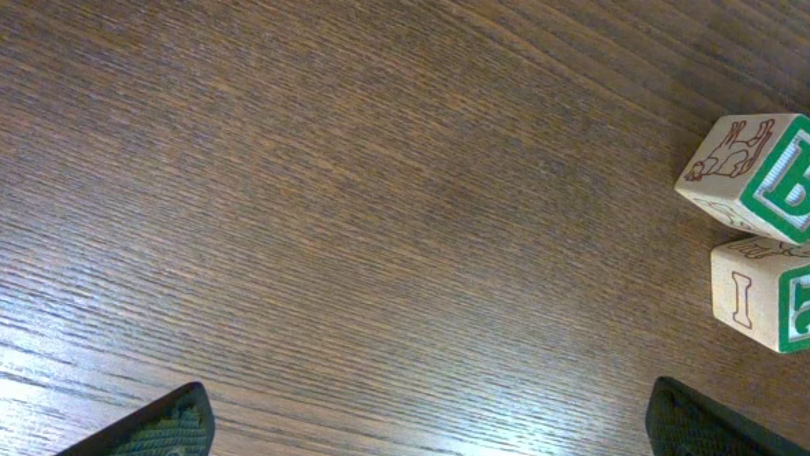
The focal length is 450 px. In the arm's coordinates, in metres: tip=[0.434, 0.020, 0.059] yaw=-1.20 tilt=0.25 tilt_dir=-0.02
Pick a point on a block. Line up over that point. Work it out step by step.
Block: pixel (771, 171)
Where the gripper would land: (413, 300)
Gap right in the image ~ 0.104 m
Gap up in the image ~ 0.049 m
Image right, in the arm's axes = (cos(yaw), sin(yaw)) = (cos(-1.20), sin(-1.20)) = (0.362, -0.932)
Image up, in the arm's axes = (-sin(yaw), cos(yaw)) = (0.932, 0.362)
Move = gap right * image right + gap up * image up = 0.104 * (0.362, -0.932) + 0.049 * (0.932, 0.362) = (0.083, -0.079) m
Target = tip + move = (0.434, 0.020) + (0.083, -0.079) = (0.517, -0.059) m
Length of the move = sqrt(0.083**2 + (-0.079)**2) = 0.115 m
Lined up before moving (within 0.02 m)? 0.115 >= 0.02, so no
